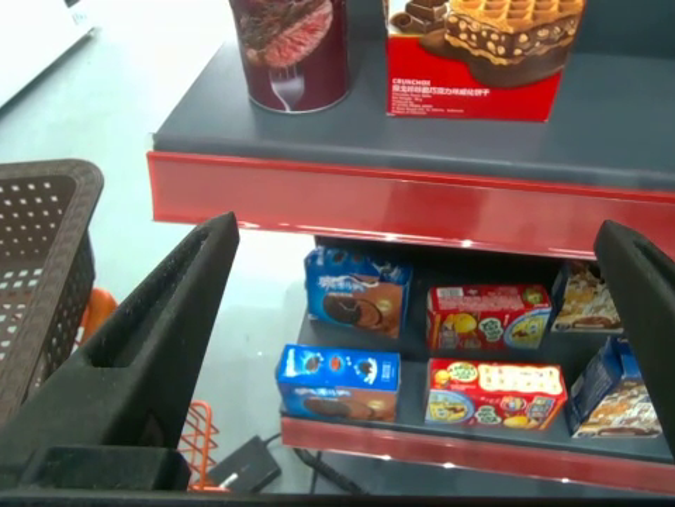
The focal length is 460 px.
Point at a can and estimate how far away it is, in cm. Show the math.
Pixel: (290, 30)
Edge pixels: (242, 57), (346, 53)
Span in the image = √((346 − 242)² + (57 − 53)²) = 104 px
Real span ≈ 5.9 cm
Depth = focal length × real span ÷ span in the image = 460 × 5.9 ÷ 104 = 26.1 cm
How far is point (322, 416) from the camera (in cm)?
55.5
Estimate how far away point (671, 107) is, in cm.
28.1
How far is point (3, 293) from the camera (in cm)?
34.8
